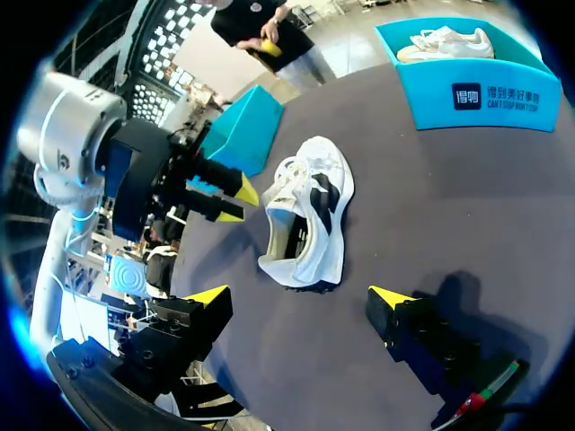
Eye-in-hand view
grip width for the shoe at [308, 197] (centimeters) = 11.9
